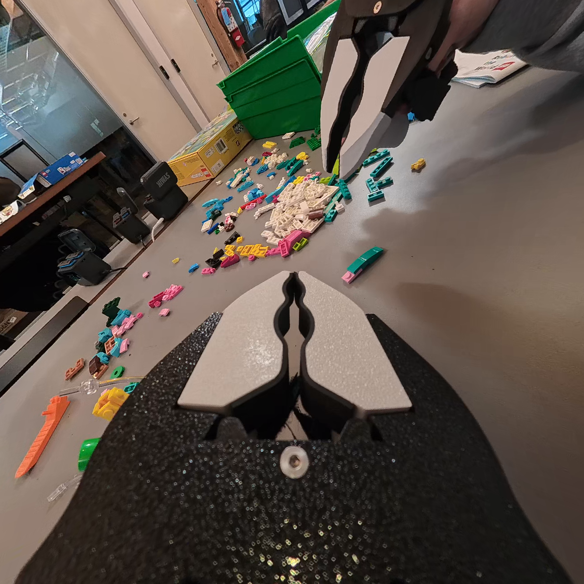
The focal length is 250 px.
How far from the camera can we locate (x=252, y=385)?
0.225ft

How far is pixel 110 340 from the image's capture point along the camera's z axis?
304mm

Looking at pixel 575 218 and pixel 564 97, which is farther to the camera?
pixel 564 97

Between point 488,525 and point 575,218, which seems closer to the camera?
point 488,525

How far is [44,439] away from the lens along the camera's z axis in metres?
0.243

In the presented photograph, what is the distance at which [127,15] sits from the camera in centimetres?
306.9

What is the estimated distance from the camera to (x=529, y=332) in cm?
12.6

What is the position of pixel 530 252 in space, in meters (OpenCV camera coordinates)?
(0.147, -0.025, 0.151)

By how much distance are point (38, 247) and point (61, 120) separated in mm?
2670

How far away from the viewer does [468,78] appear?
309 mm

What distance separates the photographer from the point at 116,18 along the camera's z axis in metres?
3.052

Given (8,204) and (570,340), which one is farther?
(8,204)

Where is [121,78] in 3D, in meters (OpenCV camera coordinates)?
(-2.206, -2.762, 3.176)

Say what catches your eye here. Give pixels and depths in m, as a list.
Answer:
- yellow box [205,158]: 0.543 m
- grey table [474,284]: 0.154 m
- pink plate [348,277]: 0.197 m

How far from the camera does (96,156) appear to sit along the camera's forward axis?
4.433 feet

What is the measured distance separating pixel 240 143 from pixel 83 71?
3.844 meters

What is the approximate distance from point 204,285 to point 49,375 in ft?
0.844

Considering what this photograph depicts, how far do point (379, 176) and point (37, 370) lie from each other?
536mm
